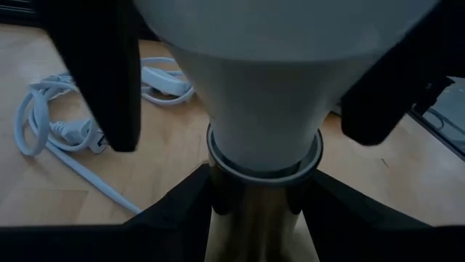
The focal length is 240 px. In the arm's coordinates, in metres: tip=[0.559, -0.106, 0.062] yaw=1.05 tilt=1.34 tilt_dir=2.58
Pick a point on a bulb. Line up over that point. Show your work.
Bulb: at (261, 87)
Going straight down, the gripper lands at: (238, 236)
Gap right in the picture ≈ -0.013 m, ignoring height (the point only appears right of the landing spot because of the viewpoint)
Gap up in the picture ≈ -0.037 m, ignoring height (the point only appears above the landing spot because of the viewpoint)
Picture right, in the arm's axes = (cos(yaw), sin(yaw)) = (cos(1.05), sin(1.05)) = (0.498, 0.867)
Picture up, in the arm's axes = (-sin(yaw), cos(yaw)) = (-0.867, 0.498)
Move = gap right * picture right + gap up * picture up = -0.013 * (0.498, 0.867) + (-0.037) * (-0.867, 0.498) = (0.026, -0.030) m
New position = tip + move = (0.559, -0.106) + (0.026, -0.030) = (0.585, -0.136) m
Distance to move = sqrt(0.026^2 + (-0.030)^2) = 0.040 m
Lined up before moving (within 0.02 m)? 0.040 >= 0.02, so no
